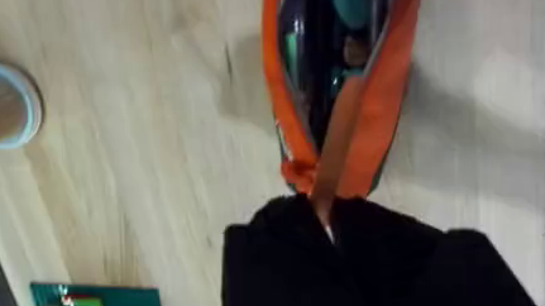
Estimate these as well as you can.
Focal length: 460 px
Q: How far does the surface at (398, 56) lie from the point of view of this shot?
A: It's 29.9 centimeters away.
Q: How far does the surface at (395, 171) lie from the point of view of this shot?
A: It's 39.7 centimeters away.
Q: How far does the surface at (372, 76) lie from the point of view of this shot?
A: It's 28.8 centimeters away.
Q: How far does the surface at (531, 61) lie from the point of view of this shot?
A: It's 35.8 centimeters away.
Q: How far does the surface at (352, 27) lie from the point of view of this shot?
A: It's 32.5 centimeters away.
